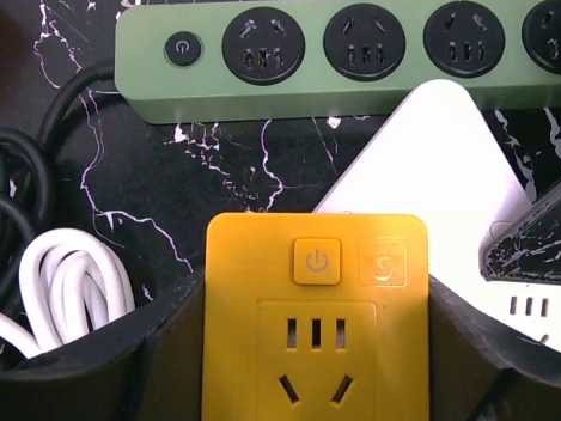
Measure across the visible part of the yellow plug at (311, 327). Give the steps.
Real span ≈ 5.8 cm
Edge pixels: (205, 327), (427, 327)
Apparent span = 427 − 205 = 222 px
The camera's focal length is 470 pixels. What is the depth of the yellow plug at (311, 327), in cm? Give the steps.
Distance from the camera = focal length × real span ÷ apparent span = 470 × 5.8 ÷ 222 = 12.3 cm
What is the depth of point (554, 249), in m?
0.165
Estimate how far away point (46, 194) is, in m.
0.208
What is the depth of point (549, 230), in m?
0.165
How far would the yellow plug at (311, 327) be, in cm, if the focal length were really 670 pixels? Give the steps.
Distance from the camera = focal length × real span ÷ apparent span = 670 × 5.8 ÷ 222 = 17.5 cm
